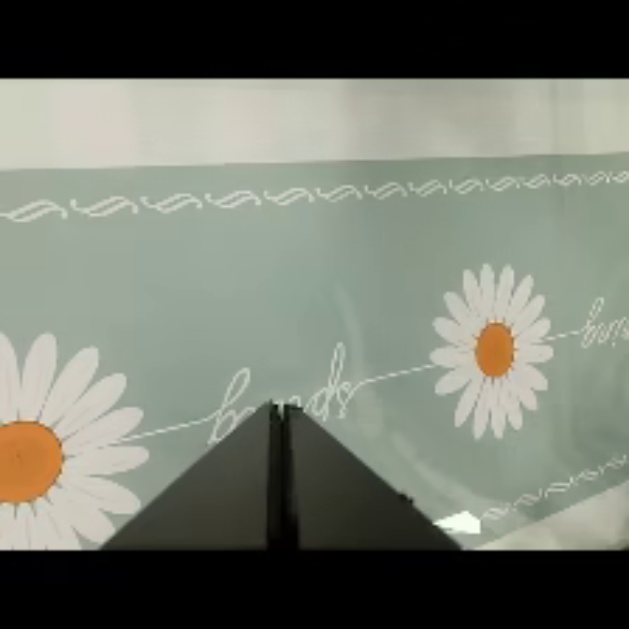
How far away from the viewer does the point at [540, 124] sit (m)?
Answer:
0.486 metres
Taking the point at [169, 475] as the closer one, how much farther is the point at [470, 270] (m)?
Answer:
0.110 metres
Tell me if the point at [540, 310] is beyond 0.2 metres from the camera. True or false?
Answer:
true
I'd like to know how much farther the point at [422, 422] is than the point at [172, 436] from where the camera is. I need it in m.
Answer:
0.092 metres
